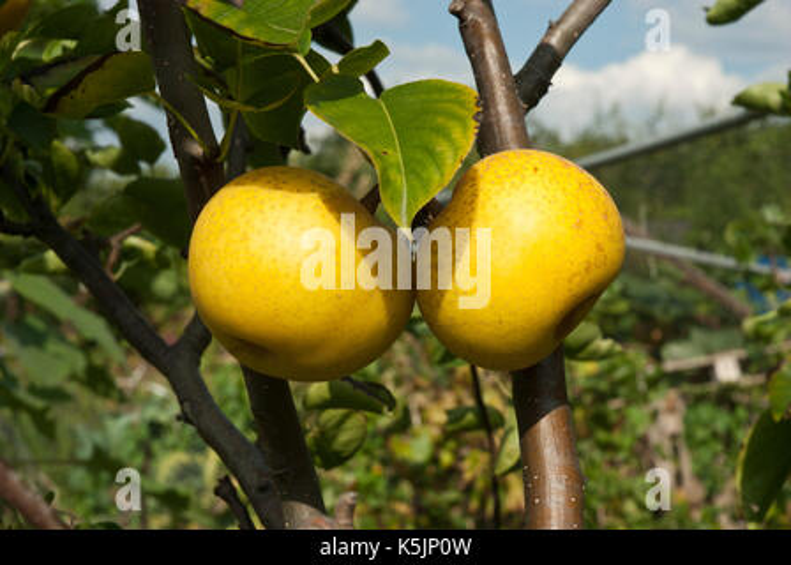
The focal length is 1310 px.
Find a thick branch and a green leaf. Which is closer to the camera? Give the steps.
Thick branch: at (548, 447), depth ≈ 46.6 cm
Green leaf: at (403, 135), depth ≈ 40.7 cm
Compare the depths: 40.7 < 46.6
Answer: green leaf
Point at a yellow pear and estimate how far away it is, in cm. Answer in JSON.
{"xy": [285, 274], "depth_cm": 42.1}
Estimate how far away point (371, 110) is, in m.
0.41
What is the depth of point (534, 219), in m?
0.43
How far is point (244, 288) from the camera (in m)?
0.42
